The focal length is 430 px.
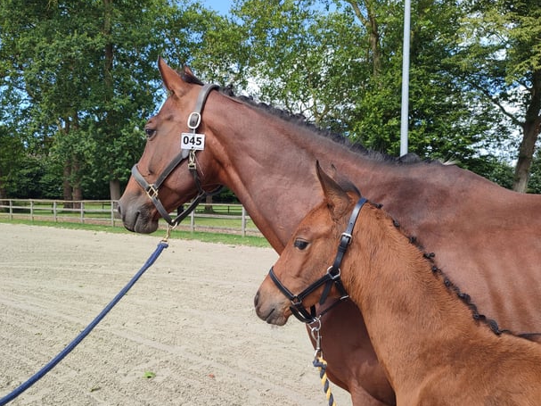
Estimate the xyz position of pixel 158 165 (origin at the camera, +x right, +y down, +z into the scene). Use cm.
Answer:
(-79, -26, 302)

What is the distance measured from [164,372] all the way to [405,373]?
3743 millimetres

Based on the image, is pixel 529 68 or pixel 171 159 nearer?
pixel 171 159

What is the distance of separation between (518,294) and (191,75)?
8.16 ft

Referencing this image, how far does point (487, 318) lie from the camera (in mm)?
2057

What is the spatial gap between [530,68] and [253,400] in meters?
22.2

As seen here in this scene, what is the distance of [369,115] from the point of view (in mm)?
22835

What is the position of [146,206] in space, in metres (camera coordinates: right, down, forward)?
(-0.89, 0.03, 3.06)

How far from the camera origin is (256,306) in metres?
2.31

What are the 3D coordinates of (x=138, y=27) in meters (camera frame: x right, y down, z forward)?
(-8.54, -11.31, 28.04)

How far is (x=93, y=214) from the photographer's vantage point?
3153 cm

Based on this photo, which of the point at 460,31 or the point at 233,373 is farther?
the point at 460,31

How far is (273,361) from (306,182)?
10.7 ft

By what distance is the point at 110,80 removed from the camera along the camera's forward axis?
27.6 m

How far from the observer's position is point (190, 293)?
8.72 metres

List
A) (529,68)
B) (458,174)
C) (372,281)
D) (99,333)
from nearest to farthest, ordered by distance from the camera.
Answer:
(372,281), (458,174), (99,333), (529,68)

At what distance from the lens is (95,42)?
25.6m

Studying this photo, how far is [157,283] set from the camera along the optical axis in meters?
9.75

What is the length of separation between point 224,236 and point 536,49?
15.8 m

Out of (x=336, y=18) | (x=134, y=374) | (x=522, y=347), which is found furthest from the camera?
(x=336, y=18)

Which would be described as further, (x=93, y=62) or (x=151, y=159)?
(x=93, y=62)

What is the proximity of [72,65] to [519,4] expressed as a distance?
24198 millimetres

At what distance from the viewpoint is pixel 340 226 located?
217 centimetres
